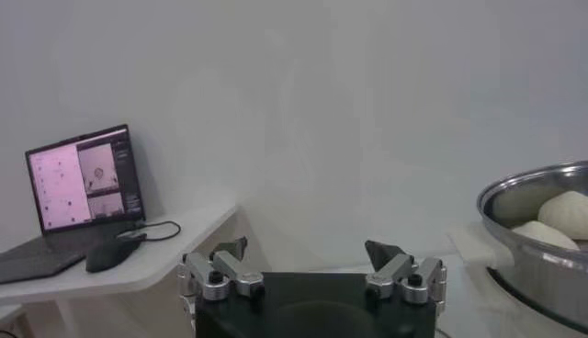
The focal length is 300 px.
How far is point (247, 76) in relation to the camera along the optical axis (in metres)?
0.72

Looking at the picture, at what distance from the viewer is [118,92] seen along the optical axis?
31.39 inches

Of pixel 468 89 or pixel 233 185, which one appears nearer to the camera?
pixel 468 89

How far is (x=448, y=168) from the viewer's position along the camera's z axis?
0.66 metres

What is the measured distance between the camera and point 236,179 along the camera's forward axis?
2.506 ft

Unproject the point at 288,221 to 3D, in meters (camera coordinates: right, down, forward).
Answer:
(-0.013, 0.118, 0.751)

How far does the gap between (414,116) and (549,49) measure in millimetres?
268

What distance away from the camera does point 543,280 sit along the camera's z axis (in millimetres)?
271

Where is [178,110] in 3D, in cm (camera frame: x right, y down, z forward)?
(-29.4, -16.1, 76.9)

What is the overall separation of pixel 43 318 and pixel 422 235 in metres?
1.06

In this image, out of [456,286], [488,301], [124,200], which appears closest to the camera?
[488,301]

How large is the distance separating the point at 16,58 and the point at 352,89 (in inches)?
36.84

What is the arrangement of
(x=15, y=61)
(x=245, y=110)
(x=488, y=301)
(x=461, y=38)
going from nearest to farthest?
(x=488, y=301) → (x=461, y=38) → (x=245, y=110) → (x=15, y=61)

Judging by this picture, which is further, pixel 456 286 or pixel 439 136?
pixel 439 136

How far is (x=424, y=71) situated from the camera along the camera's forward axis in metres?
0.63

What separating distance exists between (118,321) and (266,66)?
855mm

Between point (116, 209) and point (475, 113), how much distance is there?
892mm

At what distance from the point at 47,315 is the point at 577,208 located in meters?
1.22

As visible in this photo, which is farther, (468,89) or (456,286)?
(468,89)

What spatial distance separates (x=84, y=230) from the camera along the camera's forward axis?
78.4 cm

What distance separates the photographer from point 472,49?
0.61 meters

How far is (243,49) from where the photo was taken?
70.9 centimetres

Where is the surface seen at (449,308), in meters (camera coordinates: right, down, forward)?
(0.265, 0.228, 0.512)
